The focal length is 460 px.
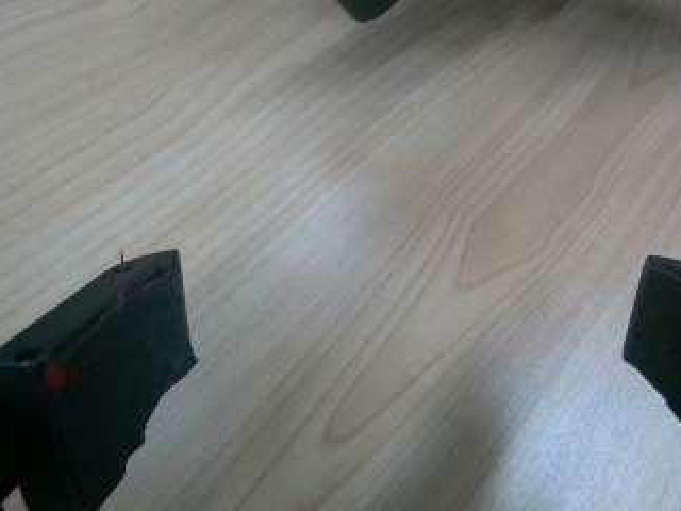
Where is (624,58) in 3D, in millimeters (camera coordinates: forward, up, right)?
(196, 87, 125)

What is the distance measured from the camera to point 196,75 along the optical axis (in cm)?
18.3

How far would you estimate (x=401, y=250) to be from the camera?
5.77 inches

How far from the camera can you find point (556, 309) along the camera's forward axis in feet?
0.451

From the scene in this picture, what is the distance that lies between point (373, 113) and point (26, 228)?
12.2cm

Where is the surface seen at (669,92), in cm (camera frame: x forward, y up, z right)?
(18.6, 6.8, 13.8)

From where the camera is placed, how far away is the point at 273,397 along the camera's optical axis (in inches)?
4.87

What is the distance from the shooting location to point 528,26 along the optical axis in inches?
8.03

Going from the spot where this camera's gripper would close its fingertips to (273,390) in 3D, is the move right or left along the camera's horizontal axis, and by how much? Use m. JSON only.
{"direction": "left", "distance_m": 0.033}

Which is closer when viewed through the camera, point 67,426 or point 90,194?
point 67,426

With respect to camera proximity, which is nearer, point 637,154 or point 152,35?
point 637,154

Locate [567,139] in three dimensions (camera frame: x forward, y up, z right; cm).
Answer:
(17.2, 4.4, 8.7)

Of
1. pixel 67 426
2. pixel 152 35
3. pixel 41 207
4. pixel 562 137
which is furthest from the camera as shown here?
pixel 152 35

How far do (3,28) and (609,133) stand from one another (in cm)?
24.6

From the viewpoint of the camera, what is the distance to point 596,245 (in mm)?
149

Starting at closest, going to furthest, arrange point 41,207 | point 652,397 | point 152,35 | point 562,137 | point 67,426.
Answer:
point 67,426 → point 652,397 → point 41,207 → point 562,137 → point 152,35

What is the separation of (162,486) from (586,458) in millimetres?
107

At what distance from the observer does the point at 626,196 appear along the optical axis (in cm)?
15.9

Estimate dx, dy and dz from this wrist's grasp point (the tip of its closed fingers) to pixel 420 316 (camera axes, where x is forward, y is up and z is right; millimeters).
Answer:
(23, -10, 8)

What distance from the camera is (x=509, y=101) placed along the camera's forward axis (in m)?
0.181

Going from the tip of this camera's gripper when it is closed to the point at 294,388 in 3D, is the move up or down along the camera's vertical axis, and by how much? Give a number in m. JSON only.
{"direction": "down", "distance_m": 0.028}

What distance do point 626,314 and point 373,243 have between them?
0.266 ft

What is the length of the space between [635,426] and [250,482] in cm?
10.3

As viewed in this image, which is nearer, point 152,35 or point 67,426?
point 67,426

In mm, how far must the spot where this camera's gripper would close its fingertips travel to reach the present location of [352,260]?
34

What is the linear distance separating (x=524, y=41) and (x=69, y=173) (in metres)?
0.189

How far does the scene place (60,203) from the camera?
0.499 feet
